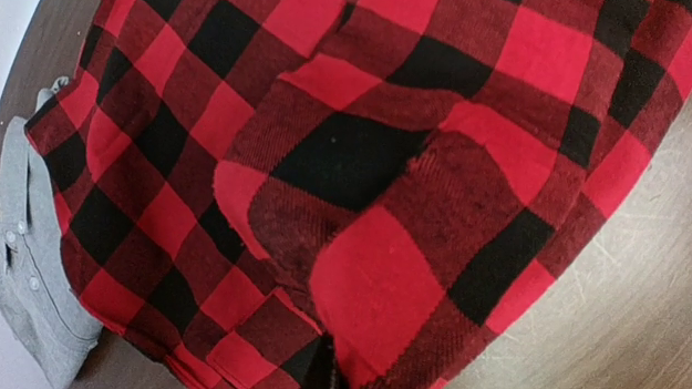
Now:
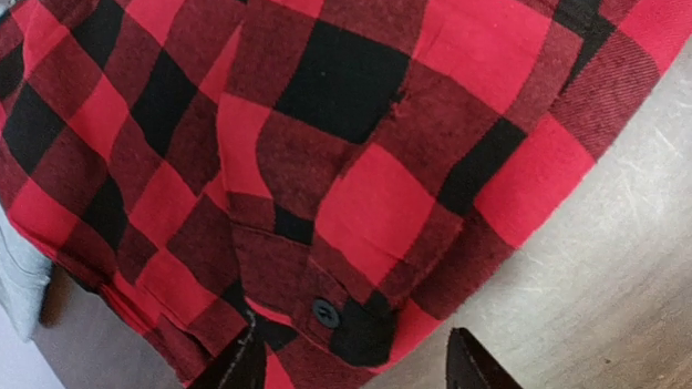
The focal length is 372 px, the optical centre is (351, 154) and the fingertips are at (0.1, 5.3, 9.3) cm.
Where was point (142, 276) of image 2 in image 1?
[212, 353]
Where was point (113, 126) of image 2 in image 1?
[181, 230]
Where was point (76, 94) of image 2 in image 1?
[142, 197]
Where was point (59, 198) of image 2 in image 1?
[127, 285]
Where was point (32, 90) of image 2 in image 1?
[102, 193]
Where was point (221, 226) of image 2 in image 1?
[286, 318]
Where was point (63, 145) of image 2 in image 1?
[132, 242]
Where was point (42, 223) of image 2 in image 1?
[111, 304]
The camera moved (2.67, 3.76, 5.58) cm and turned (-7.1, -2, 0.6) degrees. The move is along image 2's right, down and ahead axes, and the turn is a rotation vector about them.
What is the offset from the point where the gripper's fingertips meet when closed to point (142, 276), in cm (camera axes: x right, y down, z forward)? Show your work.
In image 1: (212, 353)
Lens distortion: too large to triangulate
Depth by eye ≈ 16.1 cm
Right of the camera ≈ -10.6 cm
Down from the camera ≈ 6.2 cm
Offset = (right, down, depth) - fingertips = (-10.6, 6.2, 16.1) - (0.1, 5.3, 9.3) = (-10.7, 0.9, 6.8) cm
Between the fingers? no
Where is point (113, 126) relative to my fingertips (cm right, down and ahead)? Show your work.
In image 1: (181, 230)
Lens distortion: too large to triangulate
Depth by eye ≈ 17.6 cm
Right of the camera ≈ -13.1 cm
Down from the camera ≈ -1.5 cm
Offset = (right, down, depth) - fingertips = (-13.1, -1.5, 17.6) - (0.1, 5.3, 9.3) = (-13.2, -6.8, 8.3) cm
Between the fingers? no
